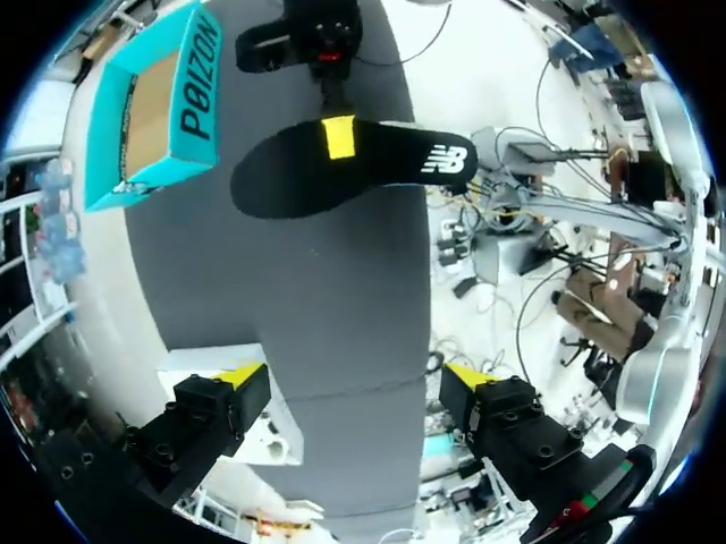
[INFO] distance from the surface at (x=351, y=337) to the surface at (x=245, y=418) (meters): 0.451
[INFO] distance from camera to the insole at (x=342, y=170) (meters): 0.201
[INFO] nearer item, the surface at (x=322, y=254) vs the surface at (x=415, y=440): surface at (x=322, y=254)
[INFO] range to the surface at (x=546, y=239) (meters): 0.945
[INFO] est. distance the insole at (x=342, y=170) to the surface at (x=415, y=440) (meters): 0.845
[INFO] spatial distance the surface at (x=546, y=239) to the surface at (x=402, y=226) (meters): 0.999
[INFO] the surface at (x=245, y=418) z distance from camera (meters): 0.077
